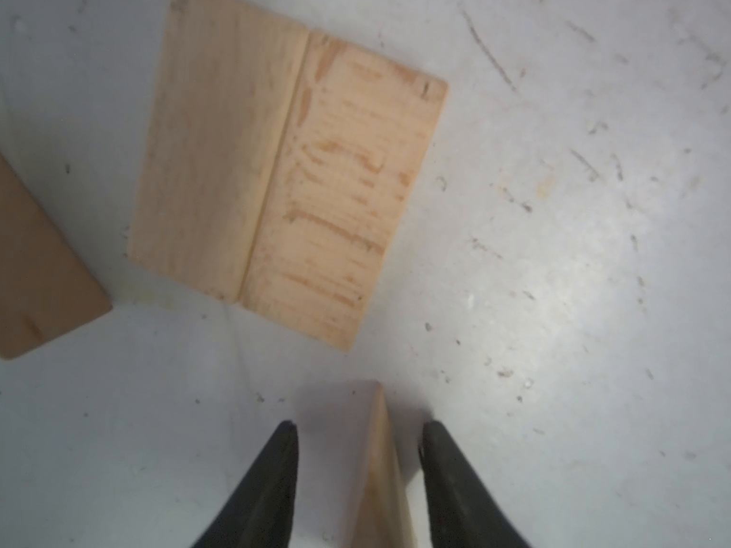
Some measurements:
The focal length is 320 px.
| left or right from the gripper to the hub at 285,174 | left |
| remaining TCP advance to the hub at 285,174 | 0.7 centimetres |
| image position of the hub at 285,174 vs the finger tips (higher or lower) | higher |
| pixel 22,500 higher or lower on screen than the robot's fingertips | lower |
